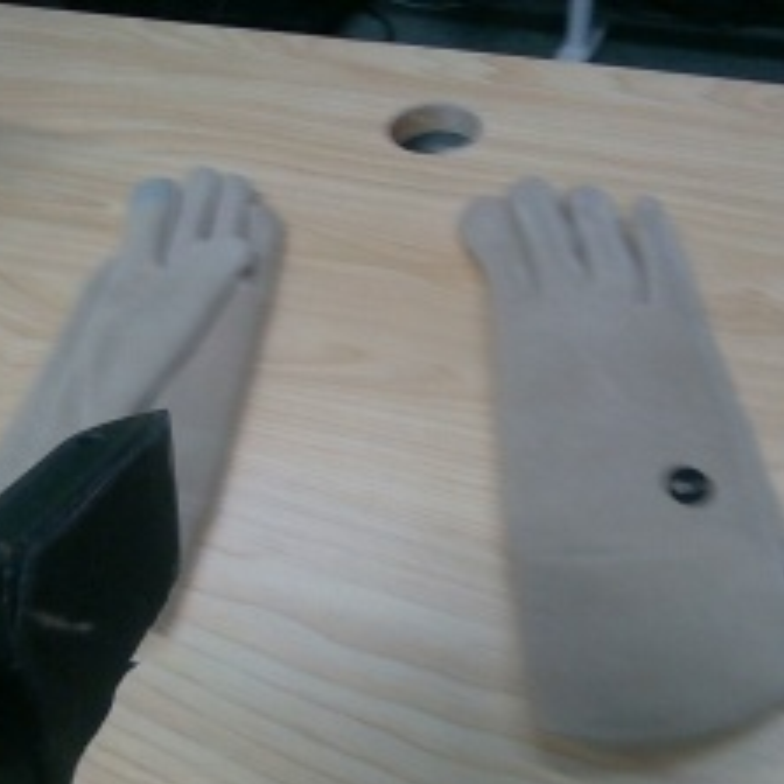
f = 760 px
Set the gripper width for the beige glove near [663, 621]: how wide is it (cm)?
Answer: Approx. 8.7 cm.
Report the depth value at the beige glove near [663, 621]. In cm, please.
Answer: Approx. 21.5 cm.
